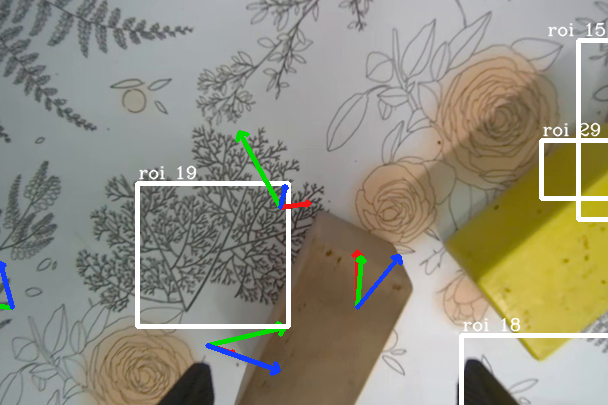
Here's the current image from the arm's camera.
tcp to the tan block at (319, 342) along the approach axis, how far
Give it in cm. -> Approximately 0.9 cm.
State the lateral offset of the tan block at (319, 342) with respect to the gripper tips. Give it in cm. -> Left 0.3 cm.
